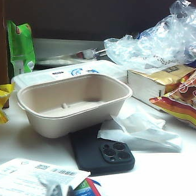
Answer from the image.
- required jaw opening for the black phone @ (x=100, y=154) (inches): 3.1
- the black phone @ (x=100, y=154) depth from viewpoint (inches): 14.0
